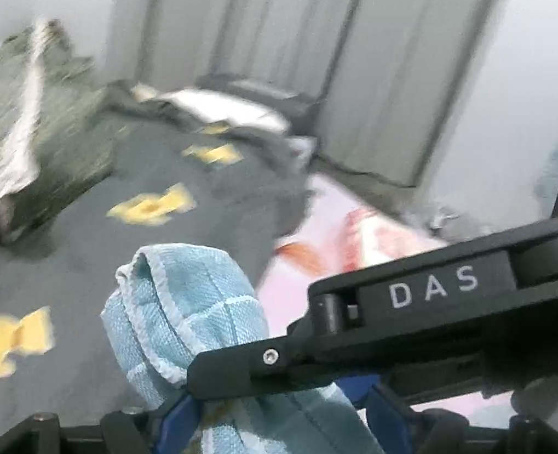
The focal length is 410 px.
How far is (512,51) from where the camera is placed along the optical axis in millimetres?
1705

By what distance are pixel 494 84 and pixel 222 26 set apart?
1.567m

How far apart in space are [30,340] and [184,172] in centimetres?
27.6

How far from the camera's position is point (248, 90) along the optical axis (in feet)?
5.995

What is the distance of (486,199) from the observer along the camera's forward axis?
2.062 metres

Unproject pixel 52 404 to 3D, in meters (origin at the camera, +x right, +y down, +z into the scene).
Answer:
(-0.142, 0.103, 0.207)

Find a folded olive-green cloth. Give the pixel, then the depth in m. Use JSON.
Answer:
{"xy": [34, 142], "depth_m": 0.352}

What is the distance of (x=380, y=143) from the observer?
7.785 ft

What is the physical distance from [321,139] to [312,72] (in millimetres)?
417

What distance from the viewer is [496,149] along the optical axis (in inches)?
76.55

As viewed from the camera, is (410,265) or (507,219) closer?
(410,265)

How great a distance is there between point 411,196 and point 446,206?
0.245 metres

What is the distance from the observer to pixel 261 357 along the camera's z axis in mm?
113

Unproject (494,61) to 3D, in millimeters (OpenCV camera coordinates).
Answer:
(1078, -893, 1768)

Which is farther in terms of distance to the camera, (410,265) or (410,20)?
(410,20)

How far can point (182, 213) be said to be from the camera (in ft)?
1.274

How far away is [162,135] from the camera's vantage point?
656 millimetres

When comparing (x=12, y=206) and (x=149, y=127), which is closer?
(x=12, y=206)

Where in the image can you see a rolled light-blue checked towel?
(193, 306)
